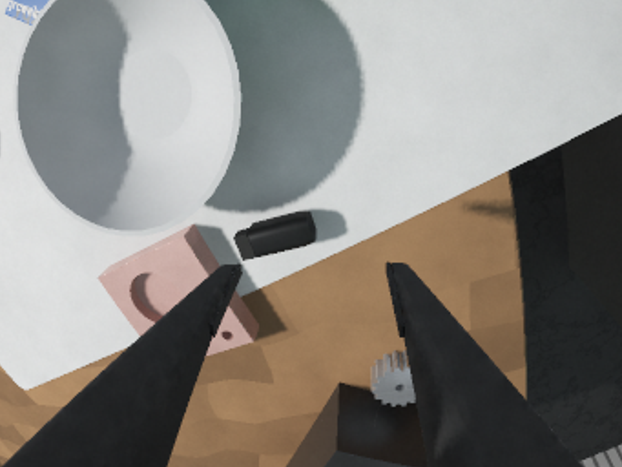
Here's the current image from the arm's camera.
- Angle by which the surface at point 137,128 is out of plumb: 89 deg
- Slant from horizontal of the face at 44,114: 65 deg
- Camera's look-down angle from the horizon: 65 deg
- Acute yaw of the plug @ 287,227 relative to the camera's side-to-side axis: 17 deg
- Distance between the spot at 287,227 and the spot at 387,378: 0.124 m
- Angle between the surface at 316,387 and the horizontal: 0 deg
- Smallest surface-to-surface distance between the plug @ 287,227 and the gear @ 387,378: 0.101 m
